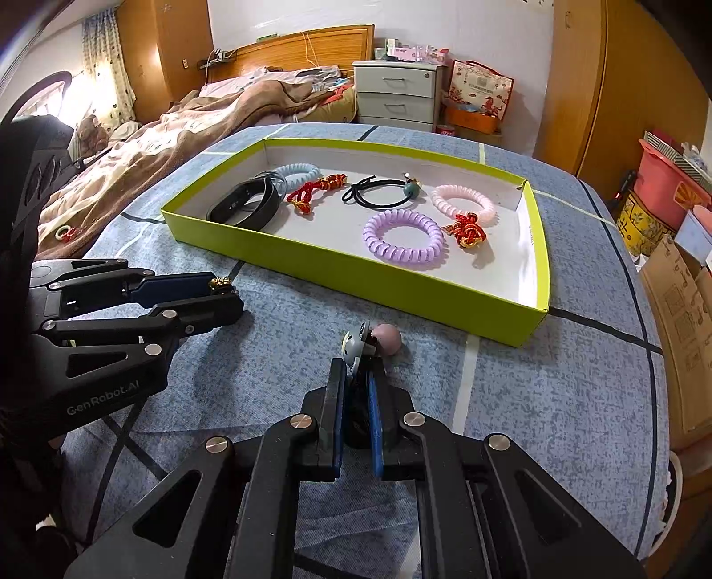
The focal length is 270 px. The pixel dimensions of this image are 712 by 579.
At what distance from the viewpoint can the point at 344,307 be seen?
0.496 feet

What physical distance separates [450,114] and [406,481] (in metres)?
1.609

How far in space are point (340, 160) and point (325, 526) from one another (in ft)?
0.931

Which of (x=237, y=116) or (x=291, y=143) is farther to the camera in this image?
(x=237, y=116)

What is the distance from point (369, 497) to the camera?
0.090m

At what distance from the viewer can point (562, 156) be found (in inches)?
30.07

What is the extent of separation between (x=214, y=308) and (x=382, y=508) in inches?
4.96

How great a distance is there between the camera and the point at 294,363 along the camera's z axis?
0.132 m

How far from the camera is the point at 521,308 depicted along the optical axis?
107 millimetres

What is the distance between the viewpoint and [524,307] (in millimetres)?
106

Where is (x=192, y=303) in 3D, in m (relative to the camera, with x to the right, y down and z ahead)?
(-0.081, 0.002, 0.121)

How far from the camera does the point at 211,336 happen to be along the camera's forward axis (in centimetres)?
14.2

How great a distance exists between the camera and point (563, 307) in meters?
0.141

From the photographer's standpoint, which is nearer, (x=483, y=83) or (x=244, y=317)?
(x=244, y=317)

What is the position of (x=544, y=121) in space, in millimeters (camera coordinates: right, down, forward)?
(1060, -990, 1003)

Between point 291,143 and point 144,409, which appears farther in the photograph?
point 291,143

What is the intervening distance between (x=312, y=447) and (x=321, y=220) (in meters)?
0.165
